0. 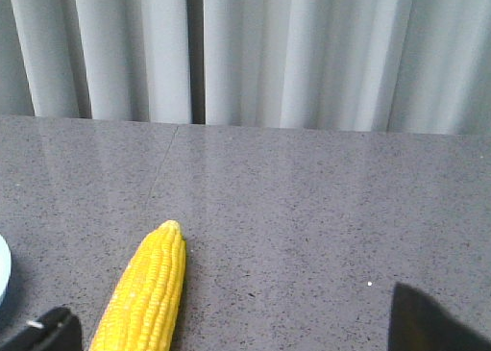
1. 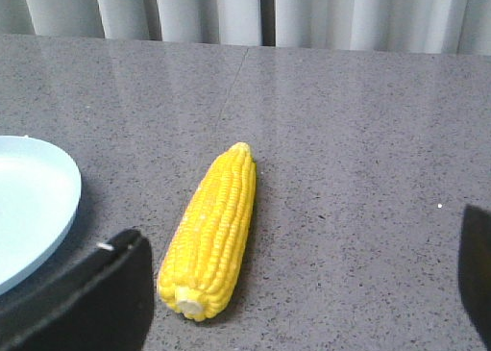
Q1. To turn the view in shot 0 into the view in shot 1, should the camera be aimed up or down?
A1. down

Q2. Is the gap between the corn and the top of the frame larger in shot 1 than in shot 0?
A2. no

